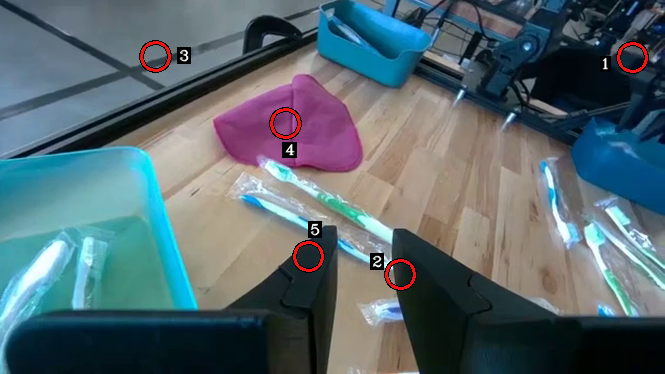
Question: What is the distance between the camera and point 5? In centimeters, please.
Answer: 8.4 cm

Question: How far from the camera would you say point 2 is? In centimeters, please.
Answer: 9.5 cm

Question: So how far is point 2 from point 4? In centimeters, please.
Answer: 36.5 cm

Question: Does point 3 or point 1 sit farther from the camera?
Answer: point 3

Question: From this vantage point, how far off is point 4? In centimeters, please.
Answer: 43.3 cm

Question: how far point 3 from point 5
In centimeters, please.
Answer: 264.8 cm

